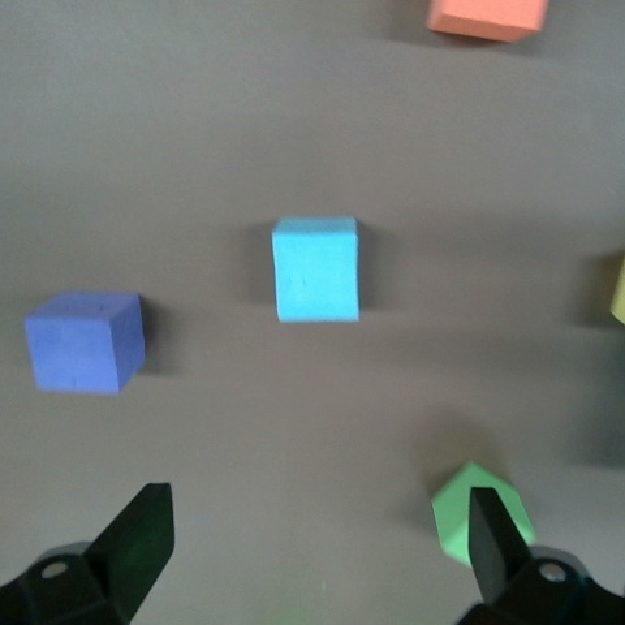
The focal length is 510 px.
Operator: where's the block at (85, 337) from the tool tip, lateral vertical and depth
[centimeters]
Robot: 18.7 cm to the left, 1.9 cm up, 20.8 cm forward.
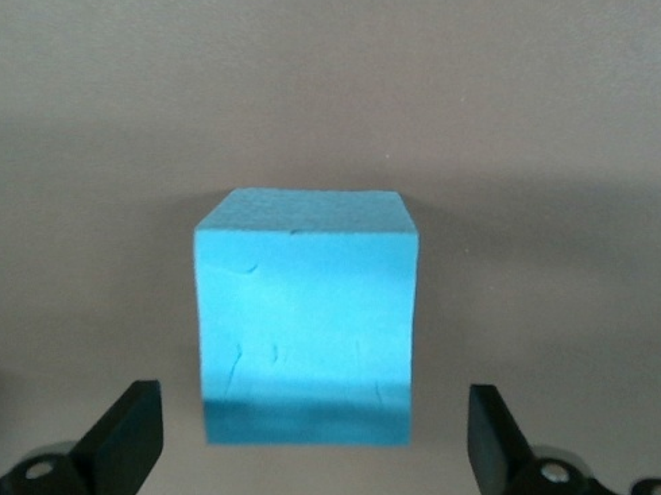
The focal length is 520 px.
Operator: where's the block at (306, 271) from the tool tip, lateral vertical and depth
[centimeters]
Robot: 0.2 cm to the left, 4.6 cm up, 2.4 cm back.
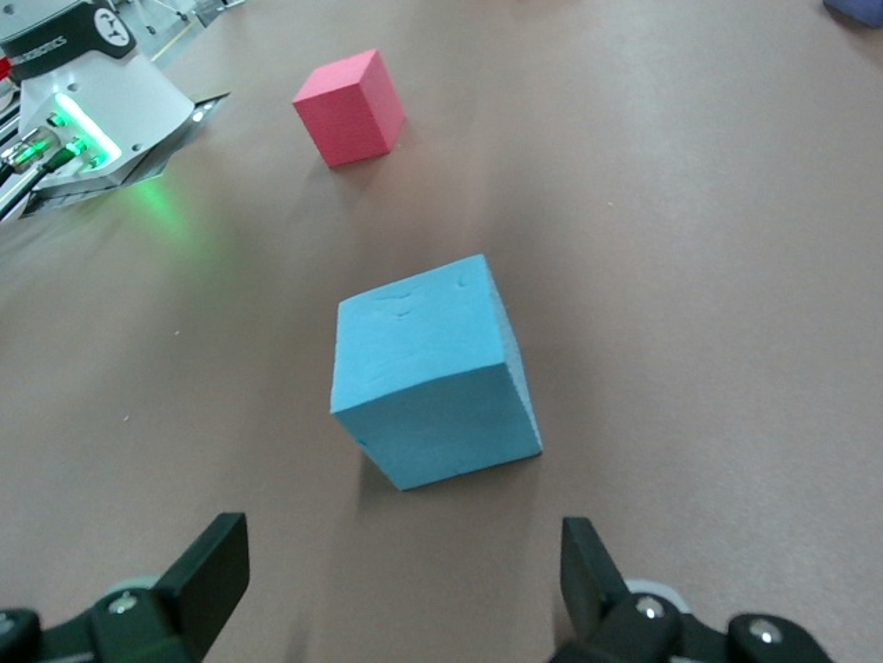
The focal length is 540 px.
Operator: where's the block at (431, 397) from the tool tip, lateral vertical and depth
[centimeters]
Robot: 0.6 cm to the right, 3.6 cm up, 2.2 cm forward.
